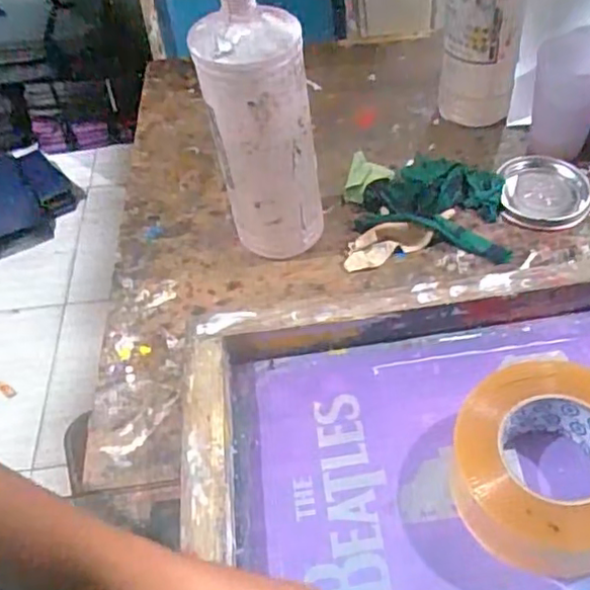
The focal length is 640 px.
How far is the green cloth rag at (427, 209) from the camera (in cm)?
63.7
